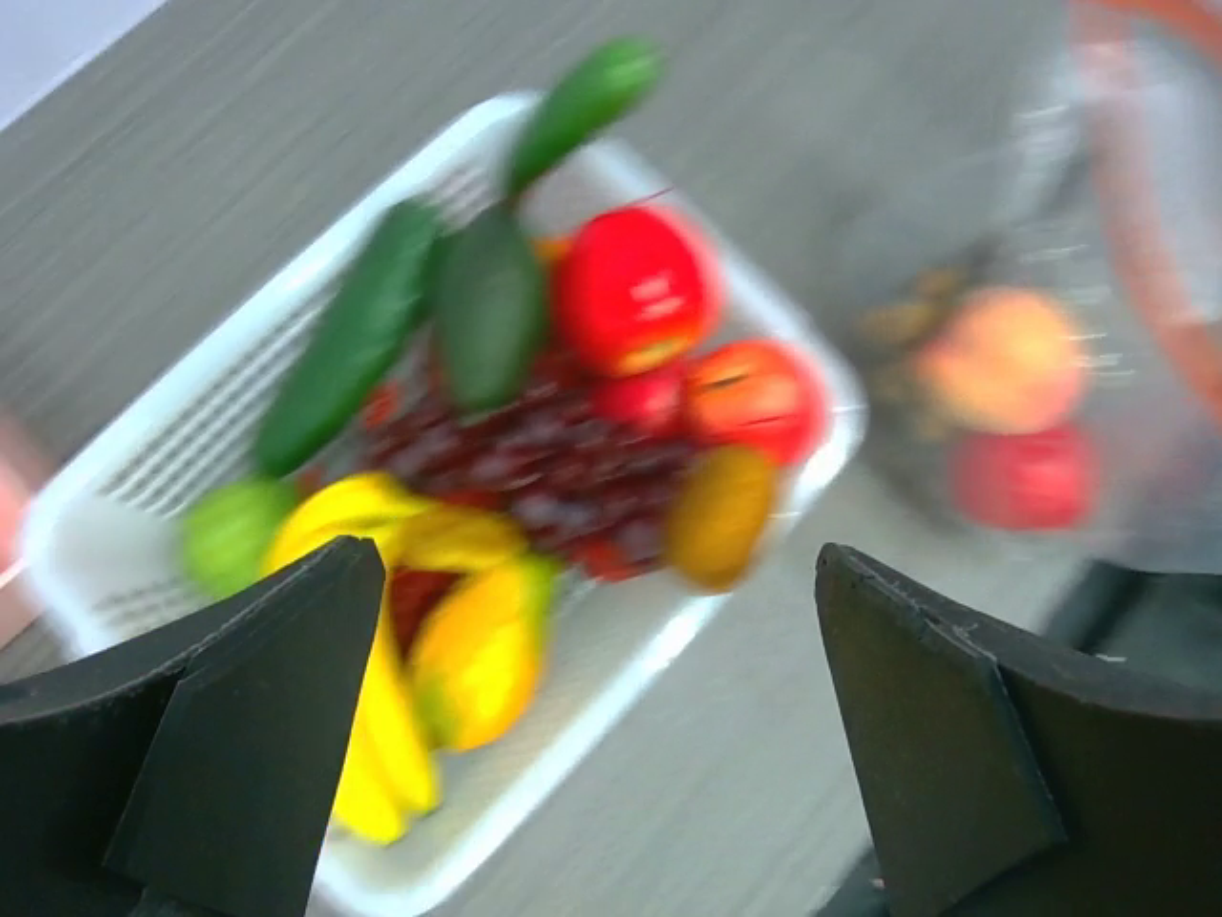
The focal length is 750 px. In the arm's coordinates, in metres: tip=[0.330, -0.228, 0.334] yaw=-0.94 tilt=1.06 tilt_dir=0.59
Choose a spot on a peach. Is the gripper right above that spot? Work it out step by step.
Peach: pixel (1003, 371)
Where the gripper would land: (567, 587)
Gap right in the picture ≈ 0.219 m
Gap up in the picture ≈ 0.105 m
Picture right, in the arm's axes = (cos(yaw), sin(yaw)) = (cos(-0.94), sin(-0.94)) = (0.590, -0.808)
Picture up, in the arm's axes = (-sin(yaw), cos(yaw)) = (0.808, 0.590)
Move = gap right × picture right + gap up × picture up = 0.219 × (0.590, -0.808) + 0.105 × (0.808, 0.590) = (0.214, -0.115) m
Target = tip + move = (0.330, -0.228) + (0.214, -0.115) = (0.544, -0.343) m
Distance to move = √(0.214² + (-0.115)²) = 0.243 m
Lined up (within 0.02 m)? 0.243 ≥ 0.02, so no
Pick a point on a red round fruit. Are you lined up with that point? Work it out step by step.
Red round fruit: pixel (638, 285)
Where the gripper would land: (567, 587)
Gap right in the picture ≈ 0.028 m
Gap up in the picture ≈ 0.130 m
Picture right, in the arm's axes = (cos(yaw), sin(yaw)) = (cos(-0.94), sin(-0.94)) = (0.590, -0.808)
Picture up, in the arm's axes = (-sin(yaw), cos(yaw)) = (0.808, 0.590)
Move = gap right × picture right + gap up × picture up = 0.028 × (0.590, -0.808) + 0.130 × (0.808, 0.590) = (0.122, 0.054) m
Target = tip + move = (0.330, -0.228) + (0.122, 0.054) = (0.452, -0.174) m
Distance to move = √(0.122² + 0.054²) = 0.133 m
Lined up (within 0.02 m)? 0.133 ≥ 0.02, so no
